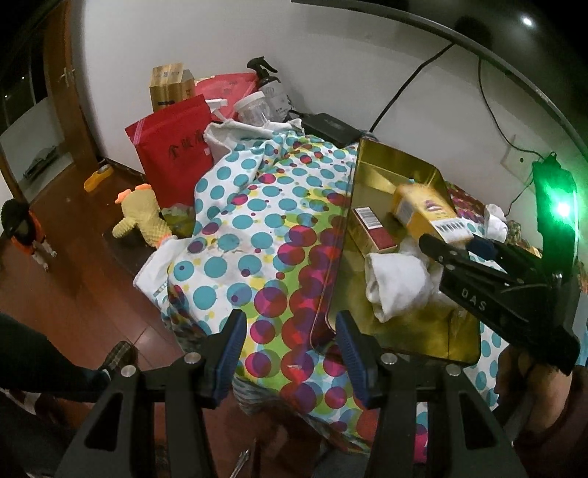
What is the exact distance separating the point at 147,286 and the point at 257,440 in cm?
52.8

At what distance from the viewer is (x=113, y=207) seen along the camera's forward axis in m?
1.054

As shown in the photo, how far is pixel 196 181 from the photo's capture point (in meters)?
0.352

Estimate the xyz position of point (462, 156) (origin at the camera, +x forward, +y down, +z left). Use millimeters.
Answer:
(358, -217, -384)

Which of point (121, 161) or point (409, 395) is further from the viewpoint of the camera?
point (121, 161)

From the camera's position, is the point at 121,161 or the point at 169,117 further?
the point at 121,161

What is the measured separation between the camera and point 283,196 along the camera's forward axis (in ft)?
0.981

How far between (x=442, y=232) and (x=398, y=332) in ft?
0.346

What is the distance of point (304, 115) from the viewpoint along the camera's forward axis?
0.438 metres

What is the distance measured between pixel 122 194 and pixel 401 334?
580 millimetres

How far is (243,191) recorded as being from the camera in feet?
0.986

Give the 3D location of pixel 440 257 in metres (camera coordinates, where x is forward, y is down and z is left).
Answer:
(0.154, 0.003, -0.122)

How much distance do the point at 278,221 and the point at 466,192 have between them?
1.552ft

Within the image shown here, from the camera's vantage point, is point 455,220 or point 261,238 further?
point 261,238

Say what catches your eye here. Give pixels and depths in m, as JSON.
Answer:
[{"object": "polka-dot cloth", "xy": [257, 235], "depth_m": 0.254}, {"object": "yellow plush toy", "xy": [142, 217], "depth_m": 0.377}, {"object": "red bag", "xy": [173, 154], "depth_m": 0.295}, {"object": "white crumpled wad", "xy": [395, 285], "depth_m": 0.174}, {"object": "gold tin tray", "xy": [371, 166], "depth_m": 0.369}]

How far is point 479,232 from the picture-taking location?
0.317m

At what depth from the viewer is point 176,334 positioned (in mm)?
297

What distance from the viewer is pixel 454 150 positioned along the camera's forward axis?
0.362 metres
